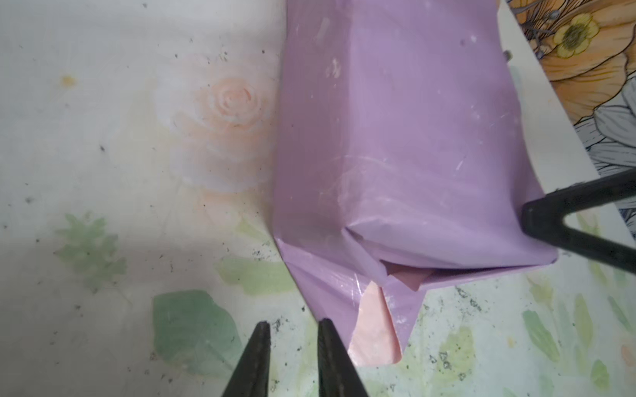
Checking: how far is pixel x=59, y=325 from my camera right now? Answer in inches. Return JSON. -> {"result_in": 3.9}
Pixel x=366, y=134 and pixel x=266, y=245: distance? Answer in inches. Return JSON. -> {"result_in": 3.3}
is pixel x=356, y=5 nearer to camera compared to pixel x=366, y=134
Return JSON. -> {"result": false}
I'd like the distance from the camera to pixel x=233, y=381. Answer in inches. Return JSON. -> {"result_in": 2.6}
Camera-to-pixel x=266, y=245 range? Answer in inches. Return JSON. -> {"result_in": 5.9}
